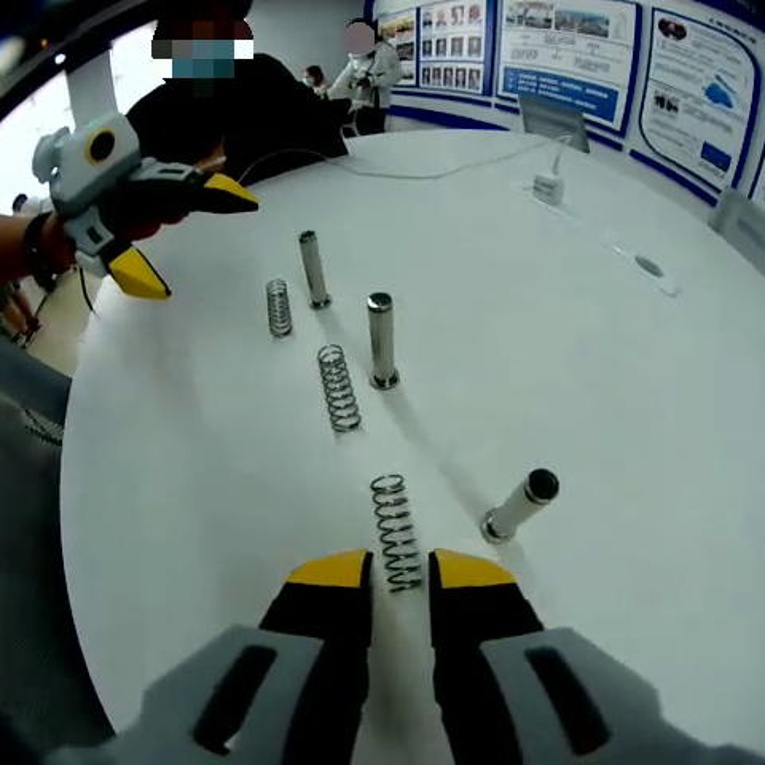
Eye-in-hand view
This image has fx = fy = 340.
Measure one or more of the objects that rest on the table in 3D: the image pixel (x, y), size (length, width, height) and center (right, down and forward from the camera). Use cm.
- silver metal pin: [539, 488]; [1.2, 1.0, 6.0]; [4.9, 4.9, 11.3] cm
- silver metal pin: [380, 306]; [1.3, 1.0, 5.8]; [0.1, -1.7, 16.8] cm

